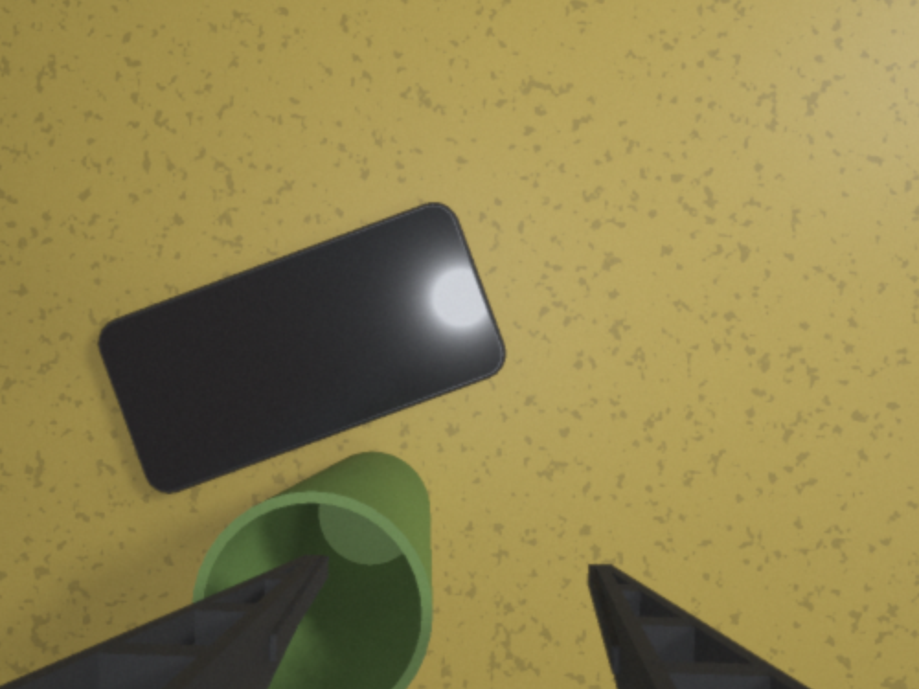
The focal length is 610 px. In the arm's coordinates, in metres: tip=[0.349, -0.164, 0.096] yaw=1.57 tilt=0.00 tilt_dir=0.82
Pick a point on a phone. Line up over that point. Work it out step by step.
Phone: pixel (302, 348)
Where the gripper would land: (475, 459)
Error right in the image ≈ -0.067 m
Error up in the image ≈ 0.043 m
Image right, in the arm's axes = (cos(yaw), sin(yaw)) = (cos(1.57), sin(1.57)) = (0.001, 1.000)
Image up, in the arm's axes = (-sin(yaw), cos(yaw)) = (-1.000, 0.001)
Move = error right × image right + error up × image up = -0.067 × (0.001, 1.000) + 0.043 × (-1.000, 0.001) = (-0.043, -0.067) m
Goal = tip + move = (0.349, -0.164) + (-0.043, -0.067) = (0.306, -0.231) m
Length of the move = √((-0.043)² + (-0.067)²) = 0.080 m
Lined up before moving (within 0.02 m)? 0.080 ≥ 0.02, so no
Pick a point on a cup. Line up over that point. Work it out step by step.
Cup: pixel (359, 598)
Where the gripper would land: (475, 459)
Error right in the image ≈ -0.039 m
Error up in the image ≈ -0.044 m
Image right, in the arm's axes = (cos(yaw), sin(yaw)) = (cos(1.57), sin(1.57)) = (0.001, 1.000)
Image up, in the arm's axes = (-sin(yaw), cos(yaw)) = (-1.000, 0.001)
Move = error right × image right + error up × image up = -0.039 × (0.001, 1.000) + (-0.044) × (-1.000, 0.001) = (0.044, -0.039) m
Goal = tip + move = (0.349, -0.164) + (0.044, -0.039) = (0.393, -0.203) m
Length of the move = √(0.044² + (-0.039)²) = 0.059 m
Lined up before moving (within 0.02 m)? 0.059 ≥ 0.02, so no
